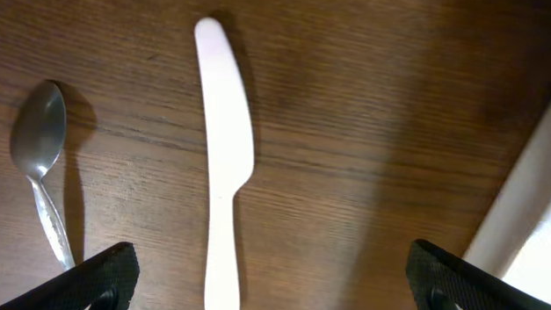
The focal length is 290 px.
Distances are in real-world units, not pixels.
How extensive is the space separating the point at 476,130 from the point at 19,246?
0.844ft

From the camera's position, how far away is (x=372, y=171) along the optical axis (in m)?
0.140

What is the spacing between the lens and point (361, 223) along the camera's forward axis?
152 mm

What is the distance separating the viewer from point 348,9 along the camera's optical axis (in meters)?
0.115

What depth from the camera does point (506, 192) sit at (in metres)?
0.140

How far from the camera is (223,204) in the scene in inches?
5.92

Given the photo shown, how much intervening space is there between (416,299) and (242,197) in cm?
8.9

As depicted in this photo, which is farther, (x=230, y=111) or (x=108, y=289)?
(x=230, y=111)

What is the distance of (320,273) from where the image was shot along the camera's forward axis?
167 mm

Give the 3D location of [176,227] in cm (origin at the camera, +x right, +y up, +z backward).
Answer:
(-5.5, -4.0, -15.8)

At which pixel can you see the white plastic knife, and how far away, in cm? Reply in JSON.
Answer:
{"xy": [225, 155], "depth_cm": 13.9}

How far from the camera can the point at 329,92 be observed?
126mm

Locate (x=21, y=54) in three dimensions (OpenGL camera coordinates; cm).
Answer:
(-11.2, 4.4, -12.5)

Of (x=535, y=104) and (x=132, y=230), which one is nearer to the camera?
(x=535, y=104)

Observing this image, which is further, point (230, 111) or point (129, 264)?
point (230, 111)

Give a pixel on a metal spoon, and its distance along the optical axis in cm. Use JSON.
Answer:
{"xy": [40, 146], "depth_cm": 12.9}

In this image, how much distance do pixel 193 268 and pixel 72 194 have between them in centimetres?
7.8

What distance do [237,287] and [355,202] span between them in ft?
0.295

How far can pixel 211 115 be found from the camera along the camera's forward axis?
13.2 cm
